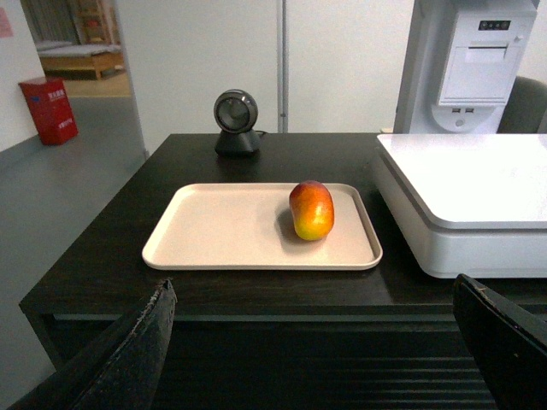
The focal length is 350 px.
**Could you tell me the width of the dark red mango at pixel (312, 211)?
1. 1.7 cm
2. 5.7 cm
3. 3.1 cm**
2

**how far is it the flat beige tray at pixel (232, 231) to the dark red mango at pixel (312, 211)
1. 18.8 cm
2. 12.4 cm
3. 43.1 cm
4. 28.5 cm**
2

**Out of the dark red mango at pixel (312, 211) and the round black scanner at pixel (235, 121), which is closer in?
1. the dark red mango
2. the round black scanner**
1

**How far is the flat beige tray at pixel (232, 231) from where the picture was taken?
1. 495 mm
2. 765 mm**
1

